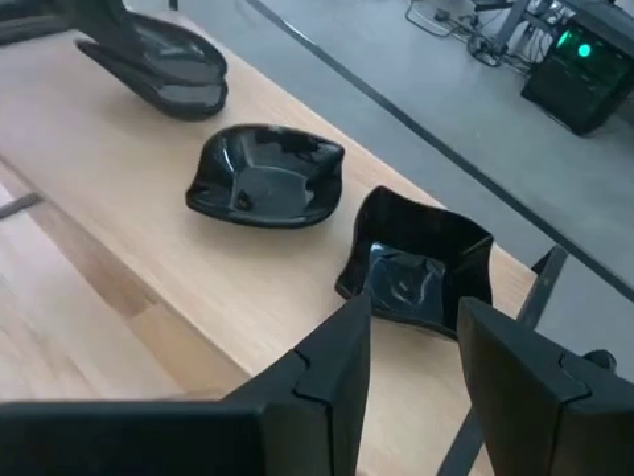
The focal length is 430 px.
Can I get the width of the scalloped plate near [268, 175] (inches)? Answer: 3.6 inches
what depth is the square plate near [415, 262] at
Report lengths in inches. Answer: 10.1 inches
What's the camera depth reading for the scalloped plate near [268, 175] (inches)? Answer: 10.9 inches
